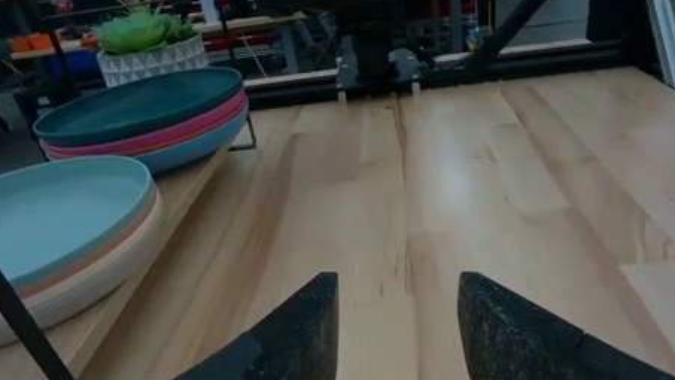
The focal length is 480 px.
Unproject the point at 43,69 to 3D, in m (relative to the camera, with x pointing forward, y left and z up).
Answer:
(3.161, 1.846, 0.756)

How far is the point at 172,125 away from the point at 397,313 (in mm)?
247

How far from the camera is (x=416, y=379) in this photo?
0.253 metres

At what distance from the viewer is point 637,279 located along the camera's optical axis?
0.953 feet

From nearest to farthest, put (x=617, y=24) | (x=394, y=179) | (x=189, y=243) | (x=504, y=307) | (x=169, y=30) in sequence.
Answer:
(x=504, y=307) < (x=189, y=243) < (x=394, y=179) < (x=169, y=30) < (x=617, y=24)

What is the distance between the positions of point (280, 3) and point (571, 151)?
12.25 inches

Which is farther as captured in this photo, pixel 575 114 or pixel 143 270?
pixel 575 114

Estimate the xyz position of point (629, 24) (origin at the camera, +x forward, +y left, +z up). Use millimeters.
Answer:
(650, -401, 227)

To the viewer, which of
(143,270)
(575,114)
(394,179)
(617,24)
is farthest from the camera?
(617,24)

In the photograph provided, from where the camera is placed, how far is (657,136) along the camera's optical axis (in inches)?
17.95

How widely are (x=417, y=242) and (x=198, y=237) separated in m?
0.190

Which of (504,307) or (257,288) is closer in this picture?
(504,307)

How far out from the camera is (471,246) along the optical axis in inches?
13.71

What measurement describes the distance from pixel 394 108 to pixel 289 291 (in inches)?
14.55

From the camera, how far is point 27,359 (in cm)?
24.6

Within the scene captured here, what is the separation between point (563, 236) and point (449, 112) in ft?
0.953

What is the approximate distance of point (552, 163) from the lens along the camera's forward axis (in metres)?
0.443

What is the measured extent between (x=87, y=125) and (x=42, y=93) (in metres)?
2.771

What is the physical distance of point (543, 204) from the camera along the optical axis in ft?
1.258

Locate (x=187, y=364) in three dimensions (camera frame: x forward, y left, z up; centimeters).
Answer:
(28.9, 9.0, -10.5)

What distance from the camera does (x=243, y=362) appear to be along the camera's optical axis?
0.213 feet

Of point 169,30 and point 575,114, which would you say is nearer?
point 575,114

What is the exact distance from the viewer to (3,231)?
1.202ft
